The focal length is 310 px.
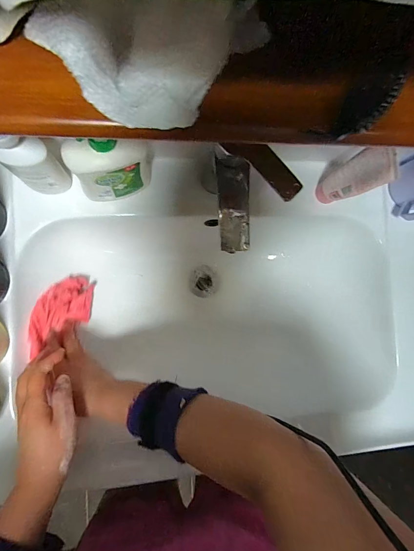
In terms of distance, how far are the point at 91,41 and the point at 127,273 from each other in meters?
0.443

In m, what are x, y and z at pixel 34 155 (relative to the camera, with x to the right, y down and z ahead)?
(-0.191, -0.133, 0.339)

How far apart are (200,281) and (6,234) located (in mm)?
338

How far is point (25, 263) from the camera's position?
44.1cm

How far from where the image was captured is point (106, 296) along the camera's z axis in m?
0.569

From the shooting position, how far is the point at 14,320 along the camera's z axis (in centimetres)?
42.9

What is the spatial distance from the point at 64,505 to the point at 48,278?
39.4cm

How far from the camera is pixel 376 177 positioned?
39.6cm

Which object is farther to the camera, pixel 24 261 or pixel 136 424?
pixel 24 261

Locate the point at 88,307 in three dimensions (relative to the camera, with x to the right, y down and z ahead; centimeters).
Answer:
(-19.8, 5.3, 51.0)

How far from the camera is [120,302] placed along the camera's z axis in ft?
1.925

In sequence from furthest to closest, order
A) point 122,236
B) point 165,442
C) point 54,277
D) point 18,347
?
point 122,236 > point 54,277 > point 18,347 > point 165,442

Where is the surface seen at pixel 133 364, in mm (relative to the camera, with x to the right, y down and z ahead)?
(-145, 174, 602)

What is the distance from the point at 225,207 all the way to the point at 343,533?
0.314 metres

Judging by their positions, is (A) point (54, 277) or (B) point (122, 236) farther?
(B) point (122, 236)

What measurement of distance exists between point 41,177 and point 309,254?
0.473 m

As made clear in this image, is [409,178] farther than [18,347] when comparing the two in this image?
Yes

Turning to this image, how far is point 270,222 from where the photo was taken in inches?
24.75

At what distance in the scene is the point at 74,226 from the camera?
49.0 cm

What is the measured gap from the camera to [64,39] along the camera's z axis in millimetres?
168

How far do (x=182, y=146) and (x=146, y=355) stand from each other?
0.404 metres

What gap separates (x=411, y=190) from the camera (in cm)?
50.2

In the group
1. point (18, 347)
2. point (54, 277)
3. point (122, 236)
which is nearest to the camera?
point (18, 347)
